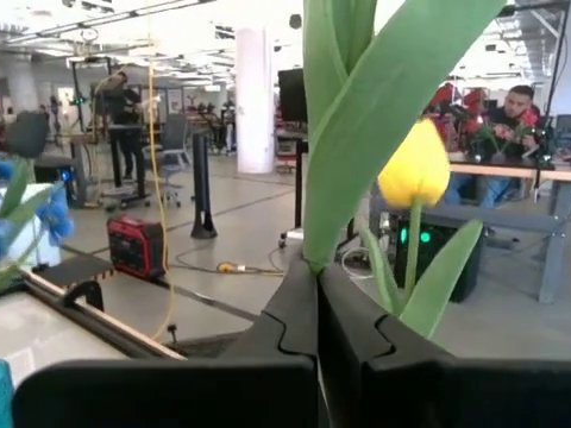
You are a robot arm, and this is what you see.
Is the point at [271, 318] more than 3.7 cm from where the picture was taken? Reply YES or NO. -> YES
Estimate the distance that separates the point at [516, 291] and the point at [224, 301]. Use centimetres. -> 194.8 cm
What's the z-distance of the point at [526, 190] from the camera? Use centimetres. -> 255.4 cm
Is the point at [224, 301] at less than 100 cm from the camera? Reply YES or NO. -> NO
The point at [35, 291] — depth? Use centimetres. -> 69.0 cm
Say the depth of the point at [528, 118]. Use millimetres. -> 2749 mm
